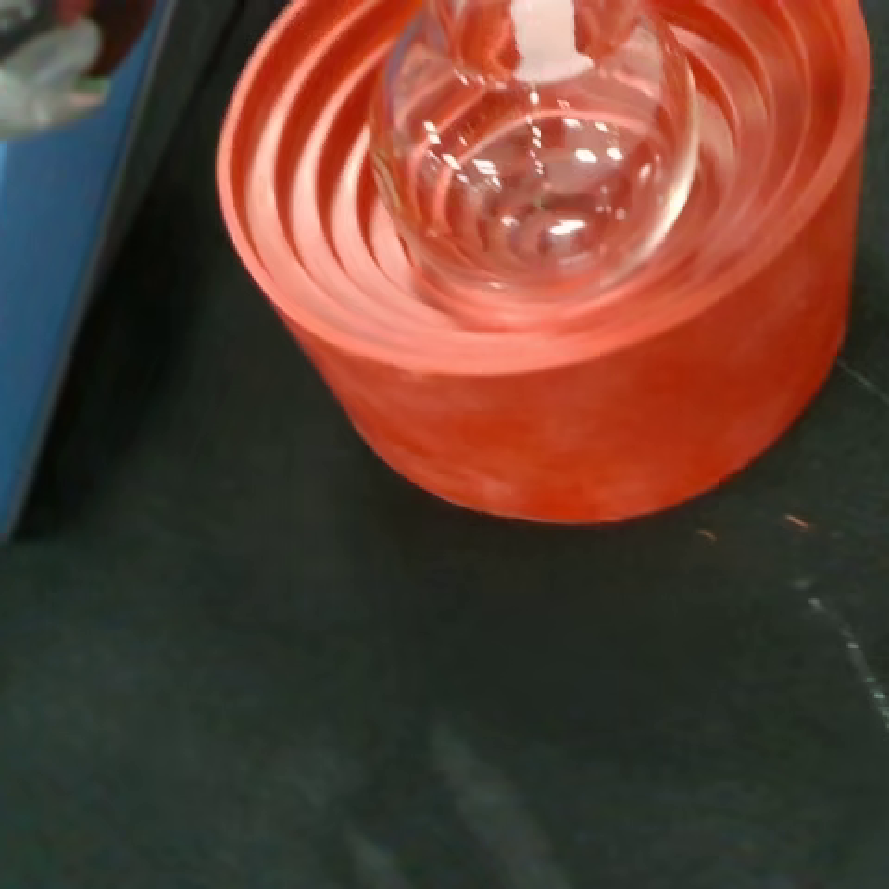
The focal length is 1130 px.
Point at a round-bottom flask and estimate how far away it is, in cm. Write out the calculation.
Position in the image: (532, 158)
Endpoints: (373, 162), (697, 162)
Size in the image = 697 - 373 = 324 px
Actual size: about 4.8 cm
Distance = focal length * actual size / size in the image = 1130 * 4.8 / 324 = 16.7 cm
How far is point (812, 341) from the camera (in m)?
0.170
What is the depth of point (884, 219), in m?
0.196
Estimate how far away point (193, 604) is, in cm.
19.2
